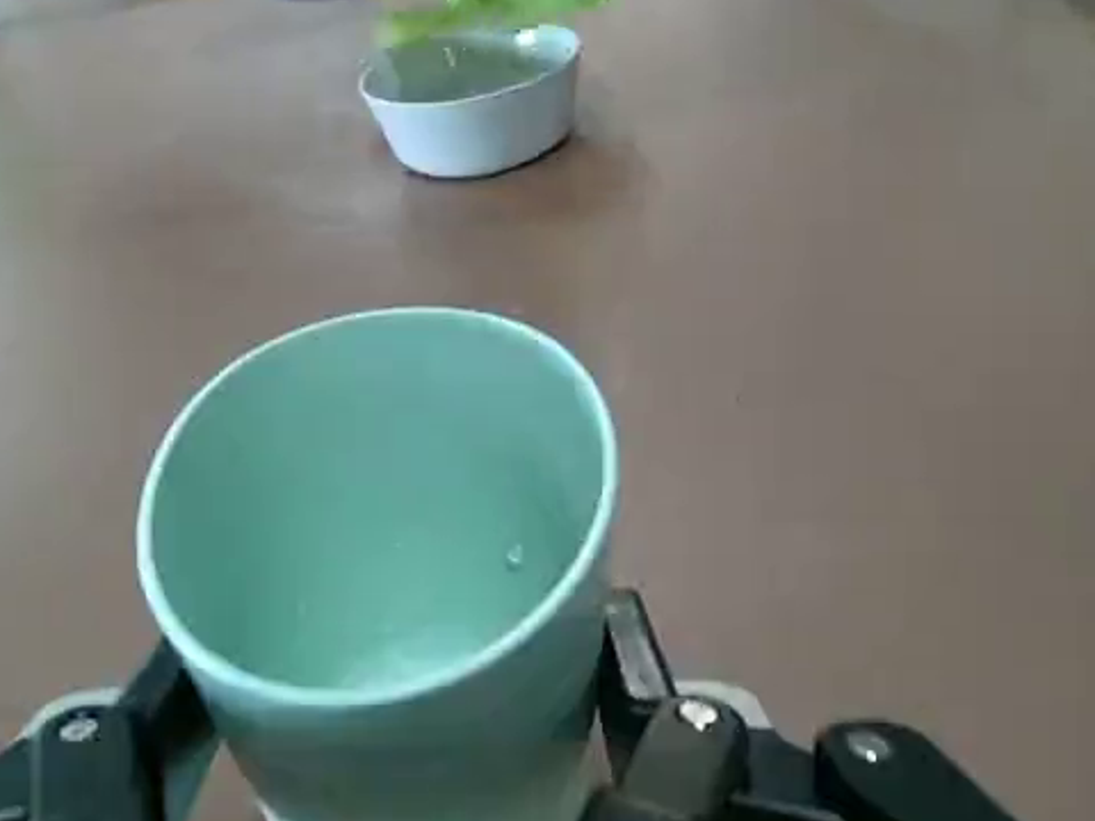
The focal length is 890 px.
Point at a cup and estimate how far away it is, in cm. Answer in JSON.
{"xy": [370, 532], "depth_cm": 16.1}
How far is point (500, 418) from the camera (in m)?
0.145
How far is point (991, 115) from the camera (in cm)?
40.8
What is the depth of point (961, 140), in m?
0.393
